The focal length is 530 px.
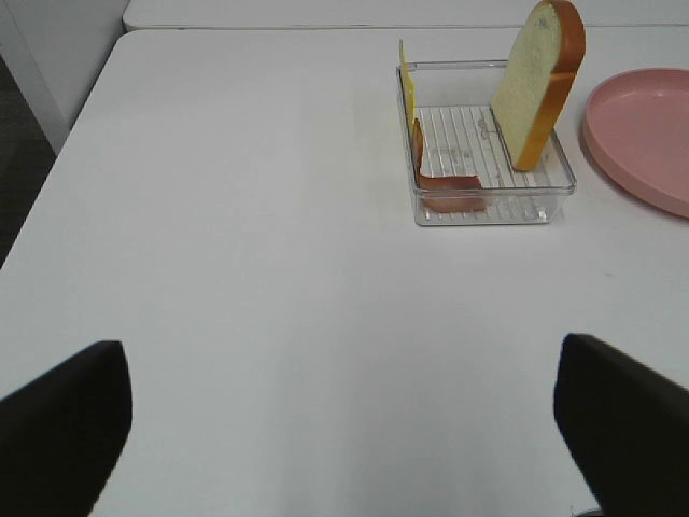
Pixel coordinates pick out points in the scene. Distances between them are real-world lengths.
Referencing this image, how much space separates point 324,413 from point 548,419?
0.149m

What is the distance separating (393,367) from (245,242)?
16.6 centimetres

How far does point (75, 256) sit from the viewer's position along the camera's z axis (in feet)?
1.462

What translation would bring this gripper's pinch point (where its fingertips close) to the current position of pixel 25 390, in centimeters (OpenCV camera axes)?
(-5.5, -0.5, -2.8)

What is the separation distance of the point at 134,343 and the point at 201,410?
0.078 meters

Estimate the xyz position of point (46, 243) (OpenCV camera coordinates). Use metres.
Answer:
(-0.250, 0.008, 0.454)

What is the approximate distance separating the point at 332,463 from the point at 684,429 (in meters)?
0.287

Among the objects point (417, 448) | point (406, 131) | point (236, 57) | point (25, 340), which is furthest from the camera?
point (236, 57)

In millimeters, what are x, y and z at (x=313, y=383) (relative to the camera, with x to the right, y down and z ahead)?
(-20, 104, 372)

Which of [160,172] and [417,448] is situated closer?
[417,448]

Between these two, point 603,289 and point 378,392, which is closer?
point 378,392

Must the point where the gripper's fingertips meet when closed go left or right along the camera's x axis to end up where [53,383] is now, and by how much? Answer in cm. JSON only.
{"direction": "left", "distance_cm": 5.1}

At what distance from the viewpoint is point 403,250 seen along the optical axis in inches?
17.80

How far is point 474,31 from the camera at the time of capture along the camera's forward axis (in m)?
0.678

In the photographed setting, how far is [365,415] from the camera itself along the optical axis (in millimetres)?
357

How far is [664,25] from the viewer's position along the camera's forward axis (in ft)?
2.260

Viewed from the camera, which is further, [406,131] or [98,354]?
[406,131]

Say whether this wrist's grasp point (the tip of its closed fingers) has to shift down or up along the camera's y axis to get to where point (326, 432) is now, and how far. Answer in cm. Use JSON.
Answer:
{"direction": "down", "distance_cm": 9.8}

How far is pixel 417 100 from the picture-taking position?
581mm

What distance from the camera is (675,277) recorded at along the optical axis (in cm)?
43.4

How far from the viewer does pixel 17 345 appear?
392mm

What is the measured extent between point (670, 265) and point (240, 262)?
1.164ft

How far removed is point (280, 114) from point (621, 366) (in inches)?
20.06

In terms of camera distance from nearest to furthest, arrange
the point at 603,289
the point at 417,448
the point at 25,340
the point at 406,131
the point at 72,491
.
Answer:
the point at 72,491 < the point at 417,448 < the point at 25,340 < the point at 603,289 < the point at 406,131

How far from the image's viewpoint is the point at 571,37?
425mm

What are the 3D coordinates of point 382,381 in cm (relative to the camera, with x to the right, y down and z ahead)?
(2.8, 10.3, 37.3)

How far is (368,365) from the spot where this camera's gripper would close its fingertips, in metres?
0.269
